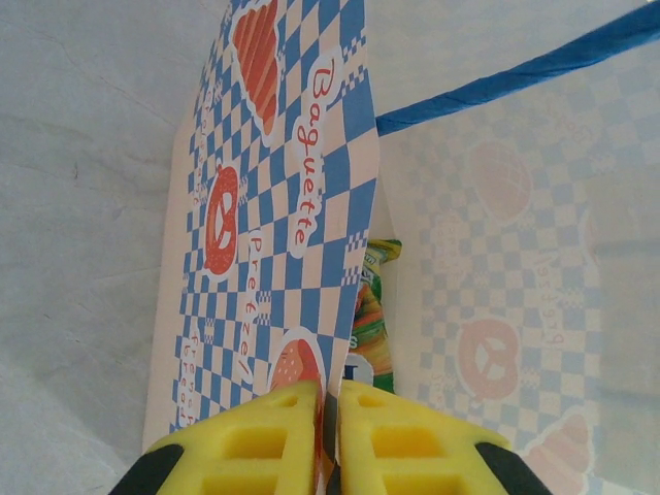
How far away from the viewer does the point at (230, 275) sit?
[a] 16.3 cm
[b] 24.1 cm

[a] 16.3 cm

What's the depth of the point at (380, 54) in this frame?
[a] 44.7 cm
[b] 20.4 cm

[a] 44.7 cm

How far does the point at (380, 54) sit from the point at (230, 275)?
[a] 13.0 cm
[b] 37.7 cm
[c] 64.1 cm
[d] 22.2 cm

[b] 37.7 cm

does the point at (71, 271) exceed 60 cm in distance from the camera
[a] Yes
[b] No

[b] No

